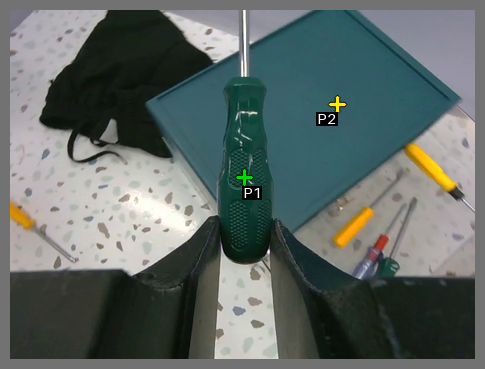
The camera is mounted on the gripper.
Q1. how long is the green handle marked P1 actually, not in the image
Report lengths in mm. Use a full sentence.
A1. In real life, the green handle marked P1 is about 84 mm long.

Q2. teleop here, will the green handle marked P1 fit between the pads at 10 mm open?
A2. no

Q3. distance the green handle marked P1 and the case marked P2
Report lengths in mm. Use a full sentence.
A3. The Euclidean distance from the green handle marked P1 to the case marked P2 measures 277 mm.

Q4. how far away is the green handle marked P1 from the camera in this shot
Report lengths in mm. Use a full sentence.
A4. The depth of the green handle marked P1 is 125 mm.

